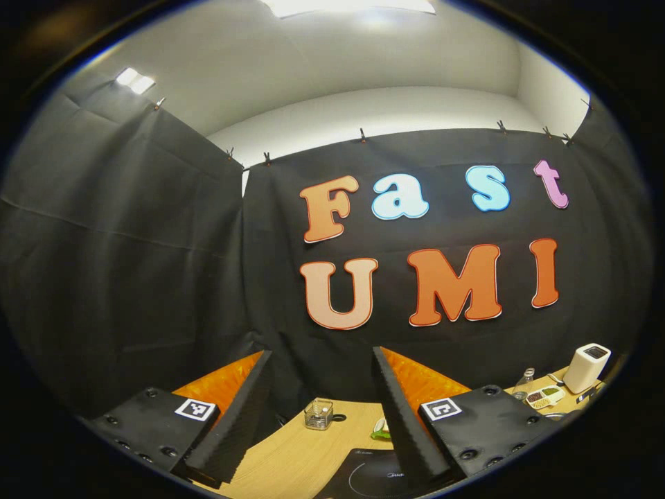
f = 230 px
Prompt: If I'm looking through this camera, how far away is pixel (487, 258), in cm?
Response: The range from the camera to pixel (487, 258) is 54.6 centimeters.

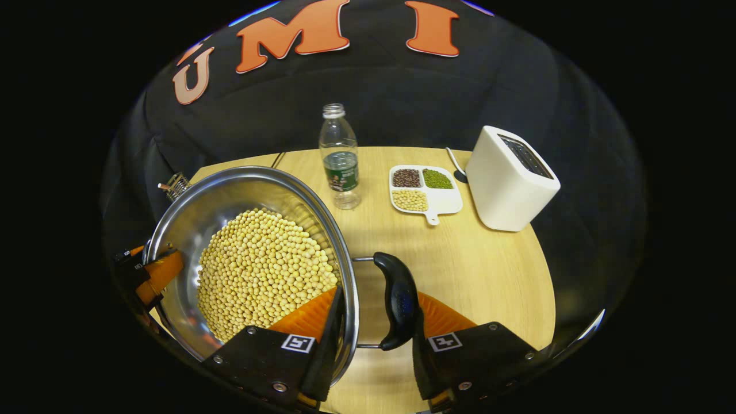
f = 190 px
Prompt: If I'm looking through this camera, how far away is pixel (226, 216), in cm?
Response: The range from the camera to pixel (226, 216) is 18.8 centimeters.

